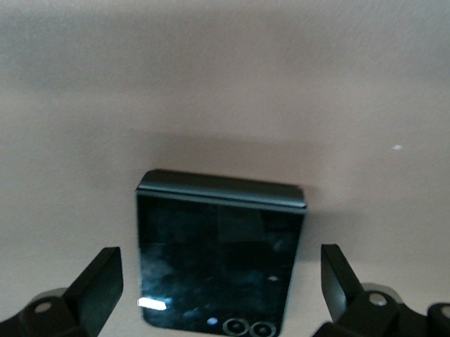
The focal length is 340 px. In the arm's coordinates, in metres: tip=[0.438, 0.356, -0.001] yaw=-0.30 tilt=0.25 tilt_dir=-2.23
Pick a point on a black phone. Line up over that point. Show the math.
Black phone: at (220, 219)
Where the gripper would land: (221, 251)
Error right in the image ~ 0.001 m
Error up in the image ~ 0.027 m
Image right, in the arm's axes = (cos(yaw), sin(yaw)) = (cos(-0.30), sin(-0.30)) = (0.955, -0.296)
Image up, in the arm's axes = (-sin(yaw), cos(yaw)) = (0.296, 0.955)
Move = error right * image right + error up * image up = 0.001 * (0.955, -0.296) + 0.027 * (0.296, 0.955) = (0.009, 0.025) m
Goal = tip + move = (0.438, 0.356) + (0.009, 0.025) = (0.447, 0.381) m
Length of the move = sqrt(0.009**2 + 0.025**2) = 0.027 m
Lined up to begin with (within 0.02 m)? 0.027 >= 0.02, so no
